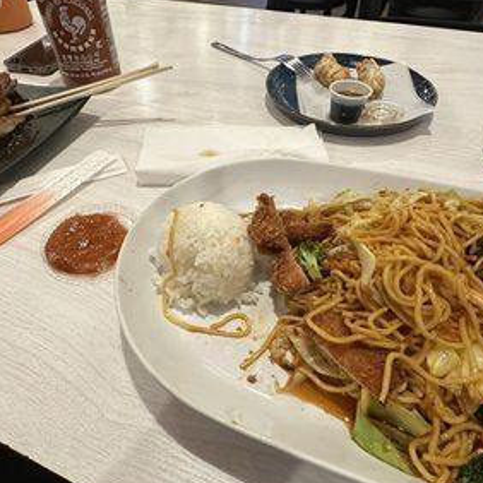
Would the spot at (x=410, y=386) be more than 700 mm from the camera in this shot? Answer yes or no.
no
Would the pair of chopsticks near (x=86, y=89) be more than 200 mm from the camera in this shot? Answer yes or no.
yes
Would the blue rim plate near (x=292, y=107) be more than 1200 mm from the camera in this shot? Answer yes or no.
no
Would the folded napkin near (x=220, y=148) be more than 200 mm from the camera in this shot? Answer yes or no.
yes
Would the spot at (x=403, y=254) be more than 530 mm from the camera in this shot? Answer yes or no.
no
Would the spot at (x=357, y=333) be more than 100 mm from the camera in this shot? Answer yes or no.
yes
